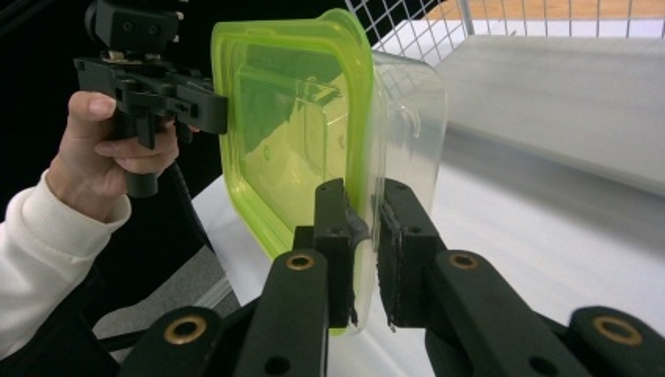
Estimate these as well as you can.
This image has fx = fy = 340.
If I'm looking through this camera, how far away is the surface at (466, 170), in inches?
roughly 13.0 in

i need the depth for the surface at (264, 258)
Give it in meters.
roughly 0.382 m

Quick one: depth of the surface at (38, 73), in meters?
roughly 0.869 m

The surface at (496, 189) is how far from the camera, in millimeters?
roughly 300 mm

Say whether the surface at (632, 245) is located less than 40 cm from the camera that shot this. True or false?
true

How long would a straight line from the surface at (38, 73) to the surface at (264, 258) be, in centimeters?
roughly 91.4 cm

